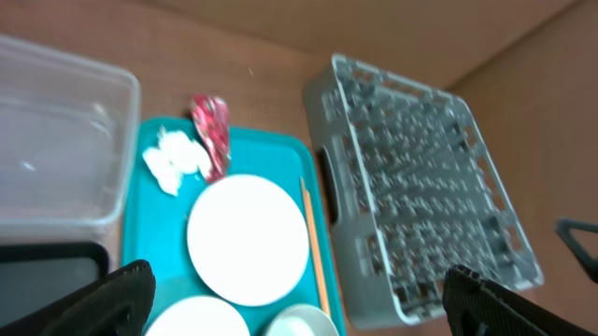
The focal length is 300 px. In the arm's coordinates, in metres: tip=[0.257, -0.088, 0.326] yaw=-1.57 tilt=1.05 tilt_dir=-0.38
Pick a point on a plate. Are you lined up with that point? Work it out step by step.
Plate: at (248, 243)
Going straight down, the gripper lands at: (141, 309)
Error right in the picture: about 0.125 m
Error up in the picture: about 0.096 m
Picture right, in the arm's axes = (cos(yaw), sin(yaw)) = (cos(-1.57), sin(-1.57)) = (0.001, -1.000)
Picture up, in the arm's axes = (-sin(yaw), cos(yaw)) = (1.000, 0.001)
Move = error right * picture right + error up * picture up = 0.125 * (0.001, -1.000) + 0.096 * (1.000, 0.001) = (0.096, -0.125) m
Goal = tip + move = (0.257, -0.088) + (0.096, -0.125) = (0.353, -0.213) m
Length of the move = sqrt(0.096^2 + (-0.125)^2) = 0.158 m
Lined up (within 0.02 m)? 0.158 >= 0.02, so no
